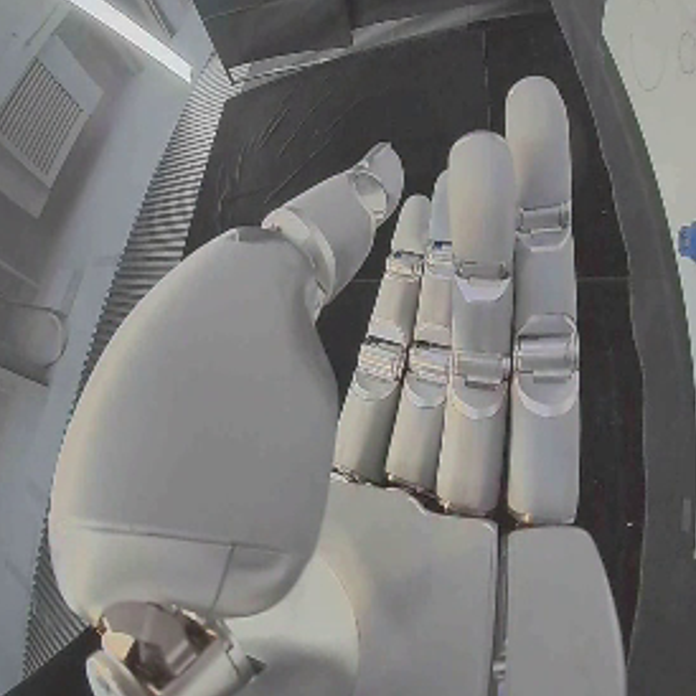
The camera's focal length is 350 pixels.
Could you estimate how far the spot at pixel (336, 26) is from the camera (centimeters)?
98.8 cm

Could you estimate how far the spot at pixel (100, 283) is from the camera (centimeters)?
151.8 cm

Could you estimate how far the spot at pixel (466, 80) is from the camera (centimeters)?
90.6 cm

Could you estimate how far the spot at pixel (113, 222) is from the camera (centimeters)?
163.0 cm

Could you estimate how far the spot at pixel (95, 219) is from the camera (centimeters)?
154.4 cm

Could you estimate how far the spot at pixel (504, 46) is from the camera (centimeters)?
88.8 cm

